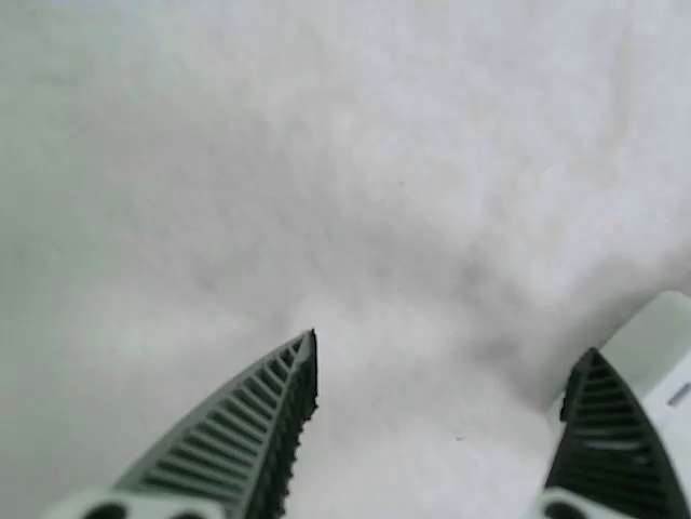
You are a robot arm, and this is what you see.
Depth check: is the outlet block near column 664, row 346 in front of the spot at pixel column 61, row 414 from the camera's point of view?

yes

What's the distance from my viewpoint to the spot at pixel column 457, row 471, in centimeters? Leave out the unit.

15

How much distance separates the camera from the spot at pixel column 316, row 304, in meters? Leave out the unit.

0.13

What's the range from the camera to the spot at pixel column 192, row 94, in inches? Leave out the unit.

4

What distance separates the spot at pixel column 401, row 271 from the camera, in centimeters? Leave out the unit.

13

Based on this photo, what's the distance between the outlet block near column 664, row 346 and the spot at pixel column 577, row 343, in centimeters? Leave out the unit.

2

